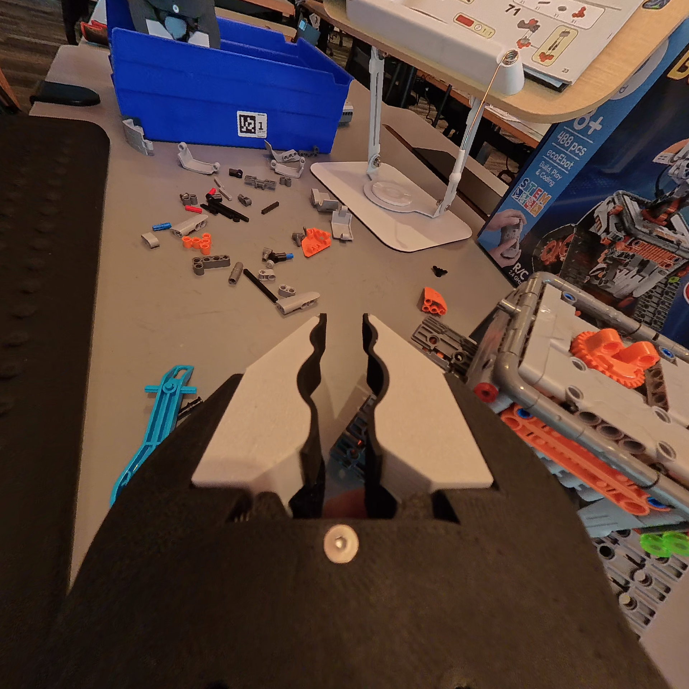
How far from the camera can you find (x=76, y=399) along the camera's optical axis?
16.5 cm

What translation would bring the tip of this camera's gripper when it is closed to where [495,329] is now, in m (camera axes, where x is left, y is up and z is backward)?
(-0.076, -0.007, 0.005)

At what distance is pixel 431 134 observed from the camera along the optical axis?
0.704m

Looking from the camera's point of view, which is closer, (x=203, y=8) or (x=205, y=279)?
(x=205, y=279)

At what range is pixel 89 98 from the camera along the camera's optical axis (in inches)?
15.33

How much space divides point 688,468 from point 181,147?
19.09 inches

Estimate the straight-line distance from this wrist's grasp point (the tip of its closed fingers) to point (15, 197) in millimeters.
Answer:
292

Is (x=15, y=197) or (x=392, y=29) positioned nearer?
(x=15, y=197)

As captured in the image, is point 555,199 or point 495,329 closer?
point 495,329

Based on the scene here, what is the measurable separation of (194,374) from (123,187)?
249mm

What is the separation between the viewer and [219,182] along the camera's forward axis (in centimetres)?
34.4

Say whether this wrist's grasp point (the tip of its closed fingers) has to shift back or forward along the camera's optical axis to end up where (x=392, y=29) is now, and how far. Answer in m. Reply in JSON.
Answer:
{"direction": "forward", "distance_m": 0.132}

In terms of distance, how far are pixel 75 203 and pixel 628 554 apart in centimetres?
43.2

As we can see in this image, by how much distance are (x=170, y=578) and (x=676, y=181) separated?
1.248 feet

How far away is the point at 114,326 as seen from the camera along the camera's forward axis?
0.677ft

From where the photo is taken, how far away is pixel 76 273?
0.679 feet

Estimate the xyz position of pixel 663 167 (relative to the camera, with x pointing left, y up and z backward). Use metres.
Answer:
(-0.259, 0.143, -0.235)

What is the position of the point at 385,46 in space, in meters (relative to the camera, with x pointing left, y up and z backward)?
(-0.042, 0.310, -0.301)

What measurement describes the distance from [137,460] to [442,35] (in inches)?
15.77

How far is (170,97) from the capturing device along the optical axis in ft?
1.140

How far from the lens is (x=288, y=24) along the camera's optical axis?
4.993ft

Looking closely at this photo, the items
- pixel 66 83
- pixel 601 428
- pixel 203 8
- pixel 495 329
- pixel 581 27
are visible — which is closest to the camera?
pixel 601 428

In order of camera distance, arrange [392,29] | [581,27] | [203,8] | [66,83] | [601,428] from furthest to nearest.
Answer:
[66,83], [203,8], [392,29], [581,27], [601,428]

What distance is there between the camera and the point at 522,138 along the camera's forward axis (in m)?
1.594

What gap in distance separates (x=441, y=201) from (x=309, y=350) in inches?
15.31

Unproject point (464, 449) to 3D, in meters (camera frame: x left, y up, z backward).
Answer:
(-0.029, -0.026, -0.070)

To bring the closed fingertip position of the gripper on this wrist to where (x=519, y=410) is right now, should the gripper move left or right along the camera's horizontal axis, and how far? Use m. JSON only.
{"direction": "right", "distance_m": 0.066}
